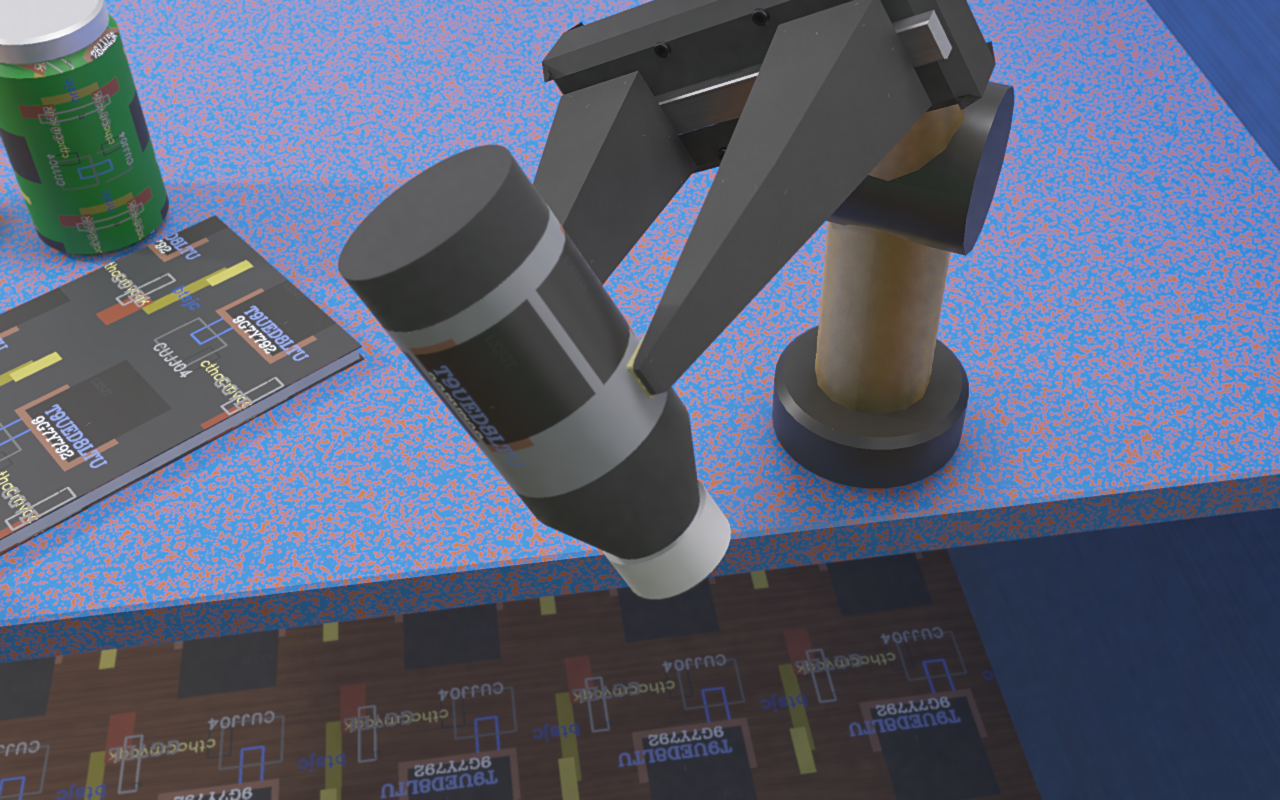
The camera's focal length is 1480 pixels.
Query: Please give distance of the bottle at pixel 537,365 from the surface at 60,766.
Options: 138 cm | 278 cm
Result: 138 cm
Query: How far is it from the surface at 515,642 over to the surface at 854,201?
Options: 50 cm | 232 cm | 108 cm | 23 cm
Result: 108 cm
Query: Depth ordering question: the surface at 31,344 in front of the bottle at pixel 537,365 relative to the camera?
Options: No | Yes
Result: No
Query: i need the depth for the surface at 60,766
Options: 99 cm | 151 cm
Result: 151 cm
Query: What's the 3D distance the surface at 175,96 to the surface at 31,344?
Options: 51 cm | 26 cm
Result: 26 cm
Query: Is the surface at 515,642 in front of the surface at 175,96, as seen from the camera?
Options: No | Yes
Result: No
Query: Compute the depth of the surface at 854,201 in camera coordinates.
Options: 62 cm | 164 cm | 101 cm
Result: 62 cm
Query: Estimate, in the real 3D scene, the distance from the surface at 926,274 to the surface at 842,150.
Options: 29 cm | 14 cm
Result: 29 cm
